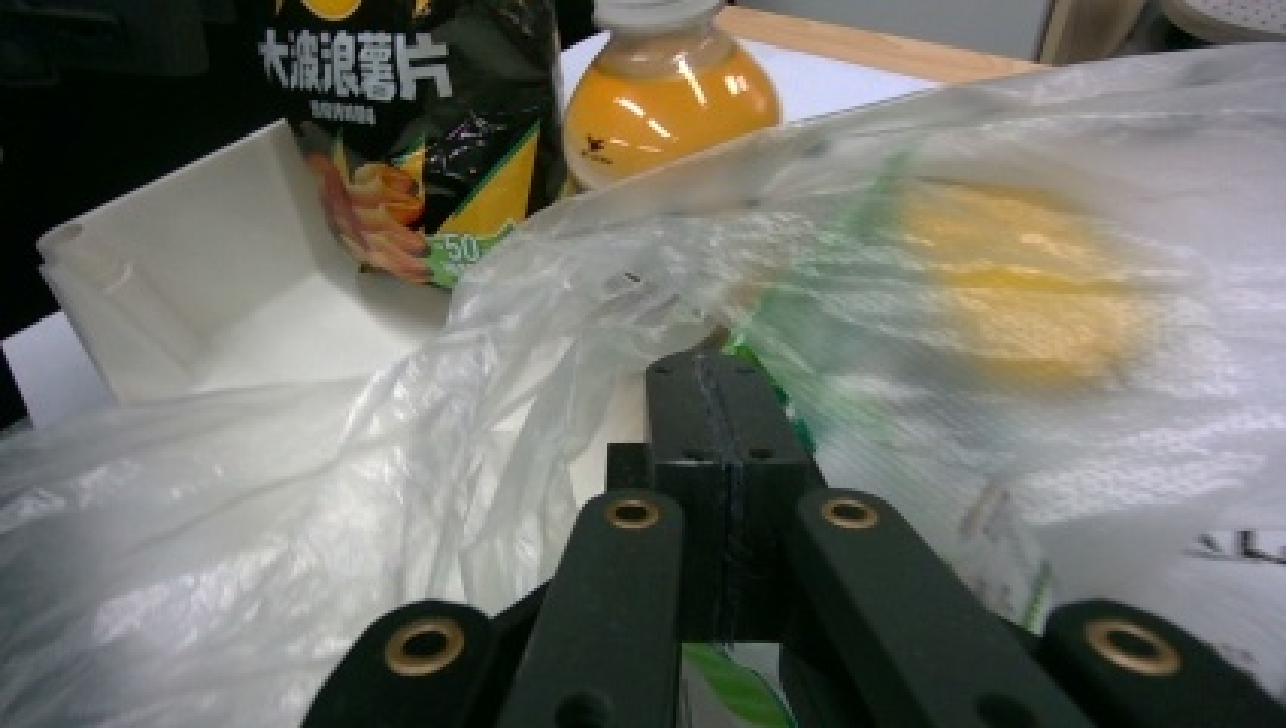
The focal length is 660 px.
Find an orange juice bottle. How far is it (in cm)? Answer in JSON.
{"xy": [677, 92], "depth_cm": 16.0}
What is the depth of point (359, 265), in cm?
36.3
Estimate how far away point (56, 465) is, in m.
0.288
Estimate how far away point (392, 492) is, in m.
0.253
